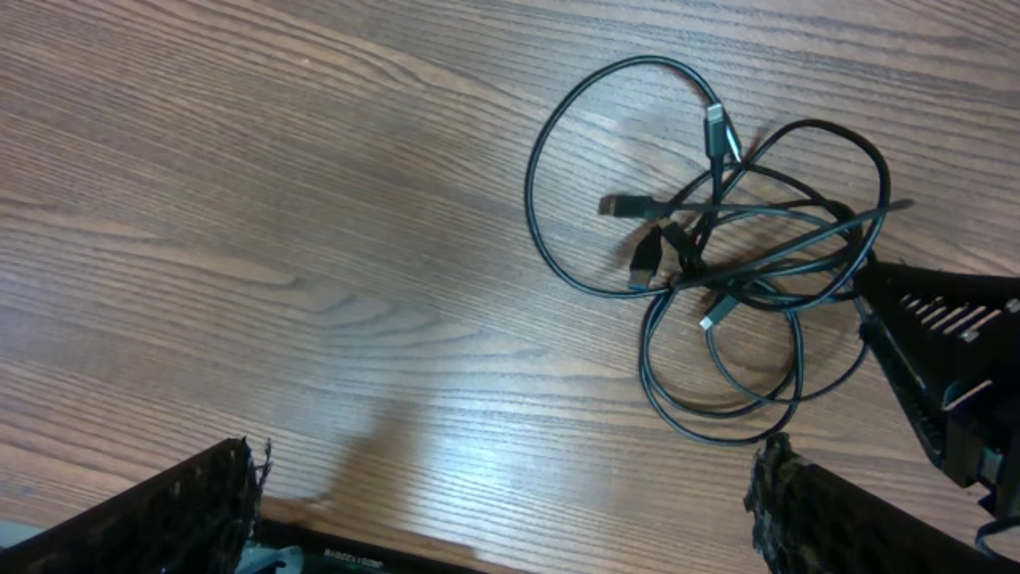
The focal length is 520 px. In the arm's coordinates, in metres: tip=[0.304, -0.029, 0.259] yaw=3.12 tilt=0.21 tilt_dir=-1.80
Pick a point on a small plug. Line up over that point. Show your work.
Small plug: at (646, 260)
Where the gripper would land: (493, 239)
Offset right in the picture ≈ 0.097 m
Offset up in the picture ≈ -0.009 m
Picture right, in the arm's axes = (cos(yaw), sin(yaw)) = (cos(3.12), sin(3.12)) = (-1.000, 0.022)
Picture up, in the arm's axes = (-sin(yaw), cos(yaw)) = (-0.022, -1.000)
Move = offset right · picture right + offset up · picture up = 0.097 · (-1.000, 0.022) + (-0.009) · (-0.022, -1.000) = (-0.097, 0.011) m
Goal = tip + move = (0.304, -0.029) + (-0.097, 0.011) = (0.207, -0.018) m
Distance to move = √((-0.097)² + 0.011²) = 0.098 m
Already lined up (within 0.02 m)? 0.098 ≥ 0.02, so no
